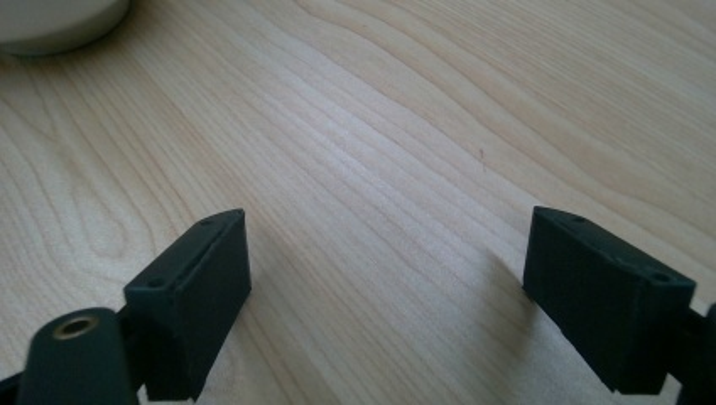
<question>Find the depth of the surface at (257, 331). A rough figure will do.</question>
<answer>4 in</answer>
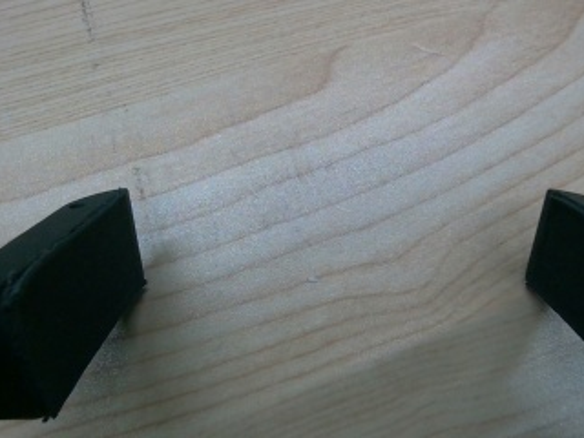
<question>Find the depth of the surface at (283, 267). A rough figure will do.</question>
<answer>4 in</answer>
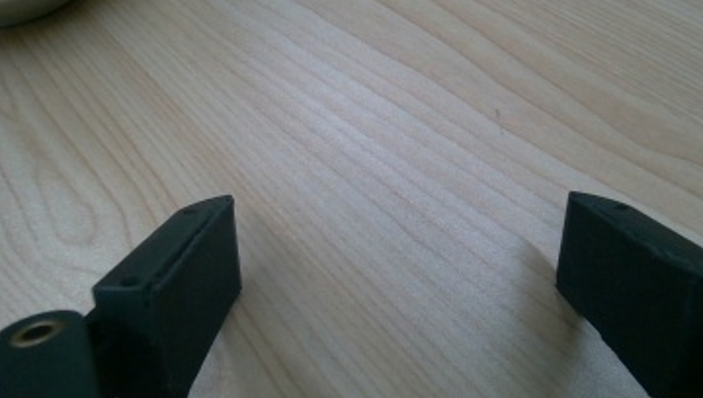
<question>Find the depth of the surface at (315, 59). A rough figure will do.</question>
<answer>5 in</answer>
